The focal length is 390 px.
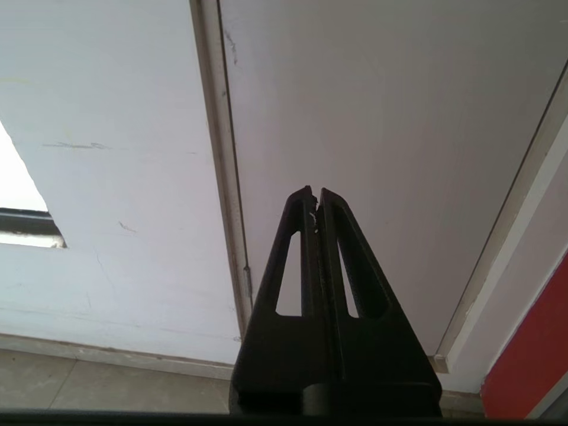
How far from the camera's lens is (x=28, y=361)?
1239mm

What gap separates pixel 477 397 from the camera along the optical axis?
1.069 m

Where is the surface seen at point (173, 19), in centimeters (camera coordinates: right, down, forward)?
(-16.1, -28.0, 55.9)

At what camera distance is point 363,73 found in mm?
604

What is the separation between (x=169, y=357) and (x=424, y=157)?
0.945 meters

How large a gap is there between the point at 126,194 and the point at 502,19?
70.4 centimetres

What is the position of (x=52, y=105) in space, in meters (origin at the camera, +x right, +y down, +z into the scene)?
(-0.406, -0.189, 0.670)

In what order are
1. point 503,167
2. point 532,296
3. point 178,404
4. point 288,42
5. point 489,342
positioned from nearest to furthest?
point 288,42 → point 503,167 → point 532,296 → point 489,342 → point 178,404

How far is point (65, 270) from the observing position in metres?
0.967

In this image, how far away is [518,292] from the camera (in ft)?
2.626

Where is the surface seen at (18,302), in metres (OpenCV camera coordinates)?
(-0.766, 0.257, 1.096)

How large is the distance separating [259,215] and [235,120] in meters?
0.215

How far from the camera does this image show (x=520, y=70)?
1.873 ft

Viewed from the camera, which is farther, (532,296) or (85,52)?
(532,296)

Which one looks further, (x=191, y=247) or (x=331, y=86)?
(x=191, y=247)

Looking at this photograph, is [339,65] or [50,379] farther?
[50,379]

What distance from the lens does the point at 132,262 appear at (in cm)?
91.0

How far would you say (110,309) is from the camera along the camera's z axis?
3.440 feet

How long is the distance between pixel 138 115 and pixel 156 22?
0.534 feet

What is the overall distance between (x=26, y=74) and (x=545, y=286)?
1.034 m

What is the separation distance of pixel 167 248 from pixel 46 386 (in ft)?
2.410

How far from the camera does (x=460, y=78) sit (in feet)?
1.933

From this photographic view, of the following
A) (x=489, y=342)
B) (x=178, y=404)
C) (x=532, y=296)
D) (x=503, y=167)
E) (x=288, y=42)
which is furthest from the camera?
(x=178, y=404)
